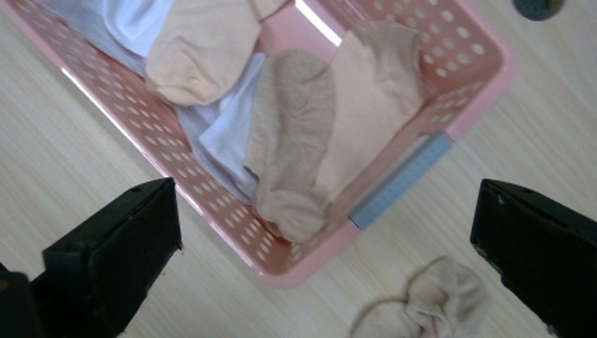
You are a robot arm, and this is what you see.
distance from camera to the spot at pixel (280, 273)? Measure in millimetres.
The image puts the spot at pixel (280, 273) at a depth of 191 millimetres.
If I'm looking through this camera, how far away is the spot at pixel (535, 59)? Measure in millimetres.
The spot at pixel (535, 59) appears at a camera distance of 271 millimetres.
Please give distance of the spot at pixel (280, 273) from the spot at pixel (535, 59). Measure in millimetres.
A string stretched from the spot at pixel (280, 273) to the spot at pixel (535, 59) would measure 288 millimetres.
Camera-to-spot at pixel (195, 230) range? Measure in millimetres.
The image puts the spot at pixel (195, 230) at a depth of 272 millimetres.
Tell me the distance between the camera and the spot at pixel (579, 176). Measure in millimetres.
The camera sees the spot at pixel (579, 176) at a depth of 274 millimetres.
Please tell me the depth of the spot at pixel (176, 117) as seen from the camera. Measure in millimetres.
The camera sees the spot at pixel (176, 117) at a depth of 263 millimetres.
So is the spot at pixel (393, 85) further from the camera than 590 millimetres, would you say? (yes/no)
no
